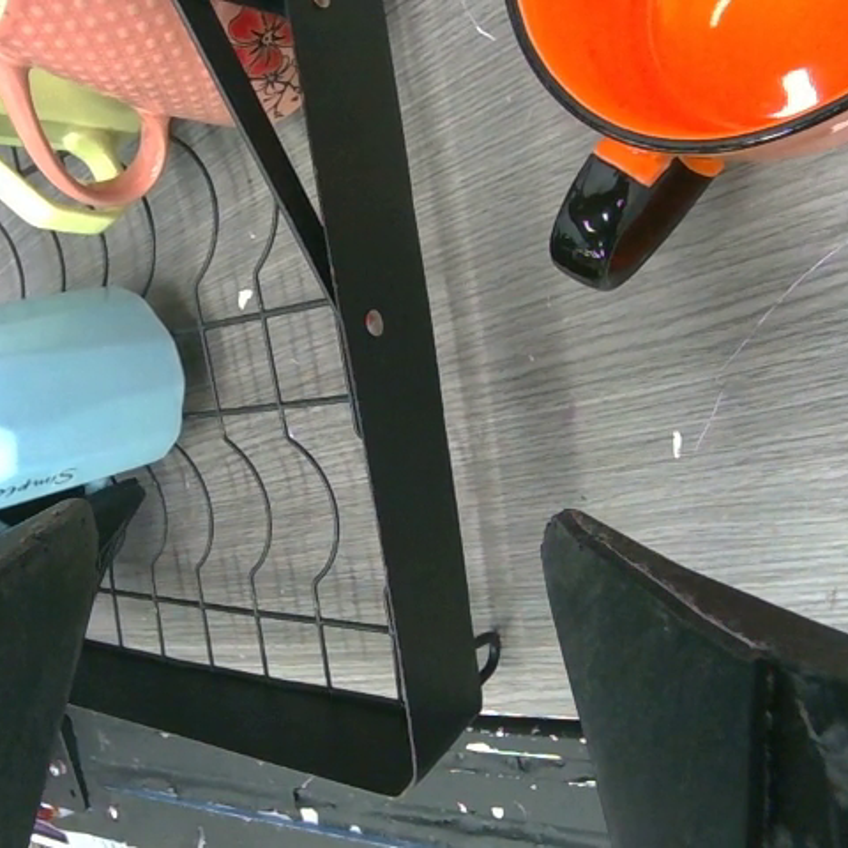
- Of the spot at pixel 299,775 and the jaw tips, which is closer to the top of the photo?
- The jaw tips
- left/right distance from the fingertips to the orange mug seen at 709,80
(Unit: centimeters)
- 10.6 cm right
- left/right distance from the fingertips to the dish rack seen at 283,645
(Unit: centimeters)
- 1.9 cm left
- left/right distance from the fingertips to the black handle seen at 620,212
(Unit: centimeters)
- 6.5 cm right
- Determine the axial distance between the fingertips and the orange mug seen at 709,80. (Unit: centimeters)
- Roughly 12.4 cm
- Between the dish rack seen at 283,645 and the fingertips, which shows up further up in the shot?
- The fingertips
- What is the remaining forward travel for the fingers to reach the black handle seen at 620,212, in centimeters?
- Roughly 5.9 cm
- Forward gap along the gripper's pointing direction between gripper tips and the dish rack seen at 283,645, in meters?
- Roughly 0.062 m
